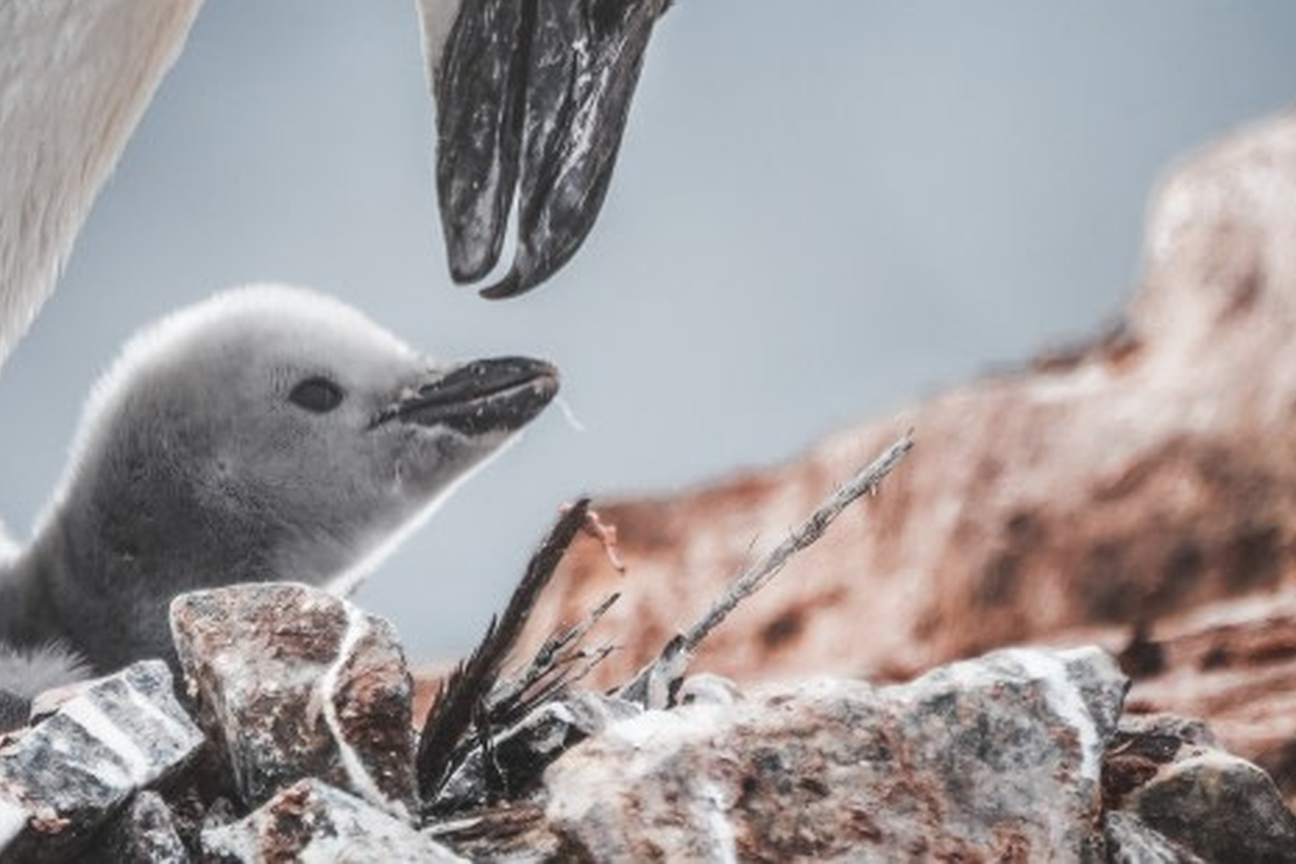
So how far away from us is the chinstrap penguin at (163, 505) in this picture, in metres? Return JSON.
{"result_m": 0.559}
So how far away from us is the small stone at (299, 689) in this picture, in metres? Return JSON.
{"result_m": 0.401}
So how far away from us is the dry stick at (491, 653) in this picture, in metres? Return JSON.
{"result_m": 0.417}
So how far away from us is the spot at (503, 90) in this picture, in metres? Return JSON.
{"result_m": 0.492}
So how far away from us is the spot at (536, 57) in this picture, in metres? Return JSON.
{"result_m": 0.488}
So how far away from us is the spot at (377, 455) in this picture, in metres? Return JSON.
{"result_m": 0.568}
